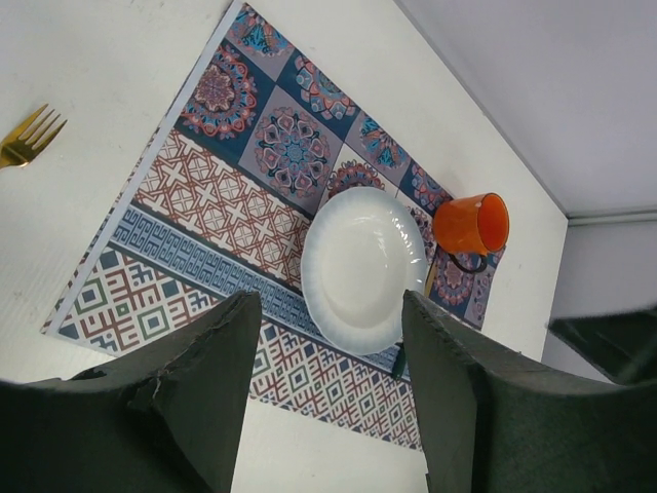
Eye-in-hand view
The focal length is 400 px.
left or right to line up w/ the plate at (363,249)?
For the plate, it's right.
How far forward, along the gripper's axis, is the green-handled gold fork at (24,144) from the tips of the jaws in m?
Roughly 0.19 m ahead of the tips.
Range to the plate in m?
Estimated at 0.54 m.
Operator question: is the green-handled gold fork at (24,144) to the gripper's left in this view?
Yes
